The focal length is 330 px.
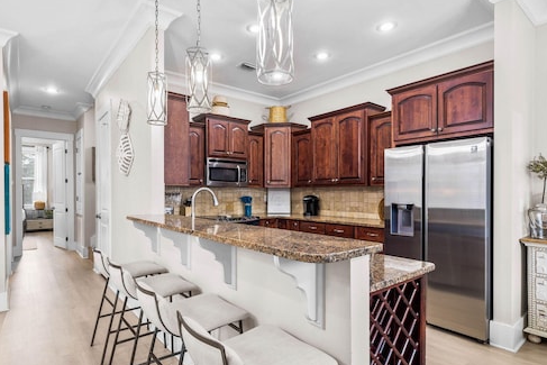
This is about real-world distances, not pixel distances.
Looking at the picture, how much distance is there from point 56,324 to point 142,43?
9.38ft

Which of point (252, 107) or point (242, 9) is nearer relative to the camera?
point (242, 9)

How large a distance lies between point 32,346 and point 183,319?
91.7 inches

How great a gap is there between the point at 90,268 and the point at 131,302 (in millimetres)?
2271

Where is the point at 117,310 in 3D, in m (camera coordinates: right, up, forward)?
(-1.65, -1.35, 3.32)

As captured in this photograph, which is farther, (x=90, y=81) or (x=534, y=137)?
(x=90, y=81)

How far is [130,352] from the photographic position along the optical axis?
248 cm

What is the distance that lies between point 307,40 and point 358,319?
124 inches

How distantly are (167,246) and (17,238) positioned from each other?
5130 millimetres

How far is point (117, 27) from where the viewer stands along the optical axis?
330 centimetres

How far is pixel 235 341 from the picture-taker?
4.42ft

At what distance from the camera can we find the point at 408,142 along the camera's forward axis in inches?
132

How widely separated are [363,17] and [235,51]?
56.8 inches

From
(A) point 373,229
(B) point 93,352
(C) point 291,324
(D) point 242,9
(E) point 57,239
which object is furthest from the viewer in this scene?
(E) point 57,239

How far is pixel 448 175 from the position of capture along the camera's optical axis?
2.92m

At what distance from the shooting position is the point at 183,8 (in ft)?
9.63

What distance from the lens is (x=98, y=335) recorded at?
9.12ft

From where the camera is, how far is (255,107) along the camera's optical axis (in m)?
5.66

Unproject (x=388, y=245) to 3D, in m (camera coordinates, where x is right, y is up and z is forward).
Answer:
(1.17, -0.65, 3.36)

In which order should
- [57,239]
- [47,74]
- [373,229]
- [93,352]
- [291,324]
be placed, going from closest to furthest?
[291,324] < [93,352] < [373,229] < [47,74] < [57,239]

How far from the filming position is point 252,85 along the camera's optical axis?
511 cm

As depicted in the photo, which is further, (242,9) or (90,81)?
(90,81)

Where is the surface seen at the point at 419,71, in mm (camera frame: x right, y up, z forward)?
(1728, 1313, 4016)
